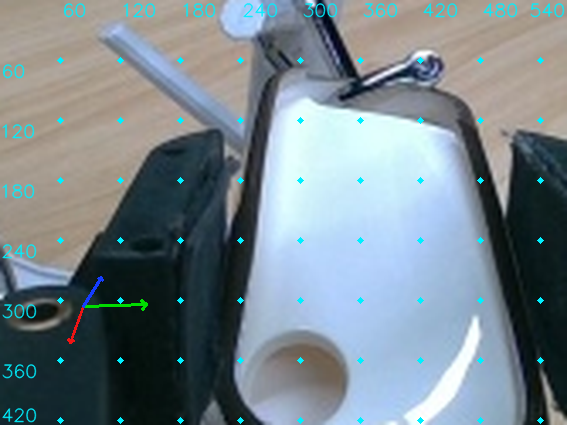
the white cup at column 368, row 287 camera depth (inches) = 3
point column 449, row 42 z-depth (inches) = 15
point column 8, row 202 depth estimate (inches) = 11
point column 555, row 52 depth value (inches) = 15
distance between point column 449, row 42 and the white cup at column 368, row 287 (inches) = 13
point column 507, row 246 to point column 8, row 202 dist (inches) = 9
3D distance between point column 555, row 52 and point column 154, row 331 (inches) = 14
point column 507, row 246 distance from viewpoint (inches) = 4
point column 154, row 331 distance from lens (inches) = 3
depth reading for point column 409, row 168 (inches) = 4
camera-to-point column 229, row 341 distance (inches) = 3
